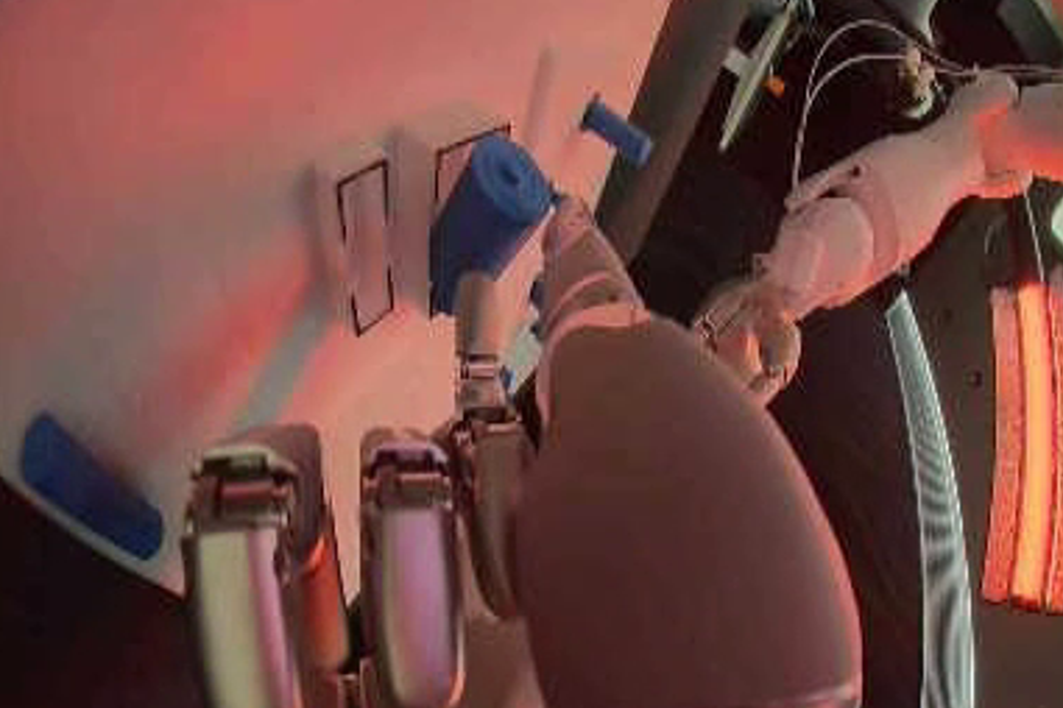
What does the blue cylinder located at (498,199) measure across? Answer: About 3.0cm.
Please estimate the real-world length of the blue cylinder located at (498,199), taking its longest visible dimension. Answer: About 6.4cm.
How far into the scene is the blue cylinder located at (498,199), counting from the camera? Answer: About 11.4cm.
